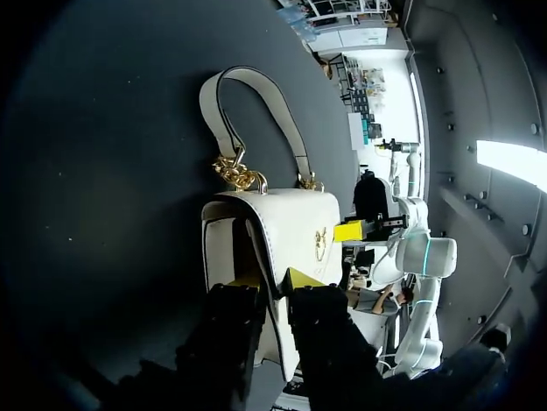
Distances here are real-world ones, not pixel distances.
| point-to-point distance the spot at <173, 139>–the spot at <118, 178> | 41 mm |
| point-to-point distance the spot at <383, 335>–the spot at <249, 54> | 7026 mm |
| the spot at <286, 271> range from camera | 111 mm |
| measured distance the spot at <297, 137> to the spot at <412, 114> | 5254 mm |
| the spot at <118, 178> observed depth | 65 mm |
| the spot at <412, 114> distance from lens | 3345 mm |
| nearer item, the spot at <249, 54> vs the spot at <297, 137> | the spot at <249, 54> |
